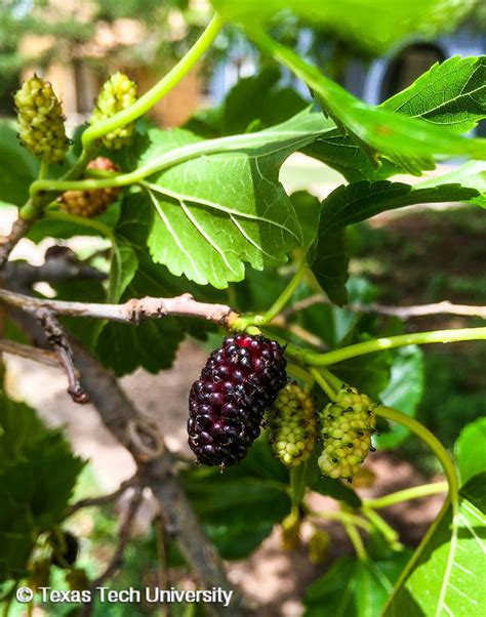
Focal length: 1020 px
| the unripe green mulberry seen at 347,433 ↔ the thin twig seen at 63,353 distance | 5.7 cm |
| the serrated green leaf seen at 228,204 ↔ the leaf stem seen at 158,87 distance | 2.7 cm |
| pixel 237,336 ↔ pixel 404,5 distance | 7.5 cm |
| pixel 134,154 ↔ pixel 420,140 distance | 10.4 cm |
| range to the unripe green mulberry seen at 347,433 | 17.3 cm |
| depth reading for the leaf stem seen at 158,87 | 17.6 cm |
